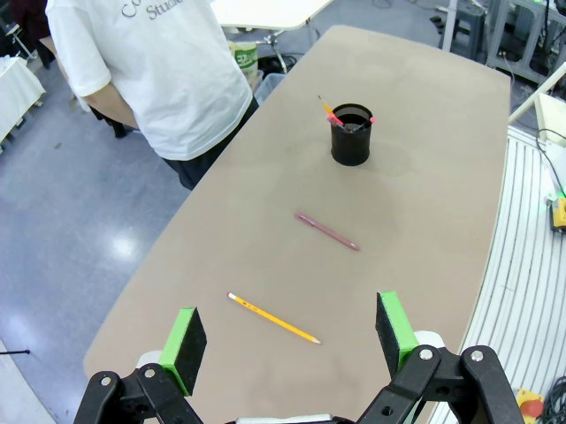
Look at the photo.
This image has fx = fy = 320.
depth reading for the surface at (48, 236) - 193 centimeters
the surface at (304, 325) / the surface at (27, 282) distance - 231 centimeters
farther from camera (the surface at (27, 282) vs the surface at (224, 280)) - The surface at (27, 282)
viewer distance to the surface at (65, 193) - 210 centimeters
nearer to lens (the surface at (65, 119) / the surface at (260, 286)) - The surface at (260, 286)
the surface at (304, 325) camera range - 51 centimeters
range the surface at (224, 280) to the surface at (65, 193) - 224 centimeters
